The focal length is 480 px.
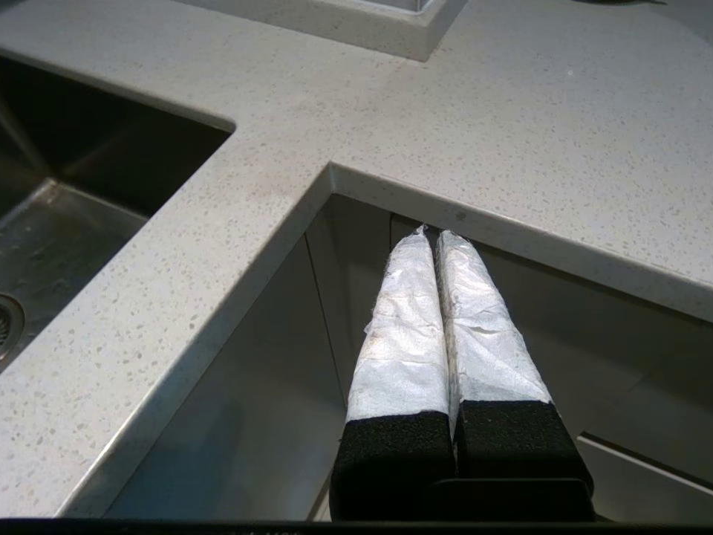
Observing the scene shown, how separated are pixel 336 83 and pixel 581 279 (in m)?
0.306

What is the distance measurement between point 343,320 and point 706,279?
0.456m

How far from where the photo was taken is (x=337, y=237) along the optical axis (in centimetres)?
55.2

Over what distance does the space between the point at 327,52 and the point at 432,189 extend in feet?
0.755

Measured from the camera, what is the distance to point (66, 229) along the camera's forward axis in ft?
2.316

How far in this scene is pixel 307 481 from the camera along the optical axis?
0.808m

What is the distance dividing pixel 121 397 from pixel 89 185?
1.618ft

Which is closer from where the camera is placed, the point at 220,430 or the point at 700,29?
the point at 220,430

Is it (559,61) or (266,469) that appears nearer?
(559,61)

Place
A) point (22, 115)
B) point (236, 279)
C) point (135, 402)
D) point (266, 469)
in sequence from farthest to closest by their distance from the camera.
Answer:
point (22, 115)
point (266, 469)
point (236, 279)
point (135, 402)

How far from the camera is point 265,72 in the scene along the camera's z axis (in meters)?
0.515

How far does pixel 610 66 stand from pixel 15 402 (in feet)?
1.956

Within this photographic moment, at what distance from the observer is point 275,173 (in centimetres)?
42.7

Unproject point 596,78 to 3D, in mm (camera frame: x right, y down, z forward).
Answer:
(248, -196, 488)

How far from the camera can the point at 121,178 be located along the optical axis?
2.124ft

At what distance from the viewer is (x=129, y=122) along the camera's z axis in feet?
1.799

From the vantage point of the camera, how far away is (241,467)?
1.701 ft

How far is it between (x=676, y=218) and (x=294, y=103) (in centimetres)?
35.9

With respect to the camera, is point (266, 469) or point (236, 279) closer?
point (236, 279)

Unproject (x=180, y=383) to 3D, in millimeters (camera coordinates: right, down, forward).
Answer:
(-121, 80, 343)

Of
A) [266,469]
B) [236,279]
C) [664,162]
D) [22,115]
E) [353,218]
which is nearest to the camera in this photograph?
[236,279]

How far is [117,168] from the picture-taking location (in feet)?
2.075

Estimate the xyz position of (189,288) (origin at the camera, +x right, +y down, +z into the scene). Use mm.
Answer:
(-121, 15, 363)
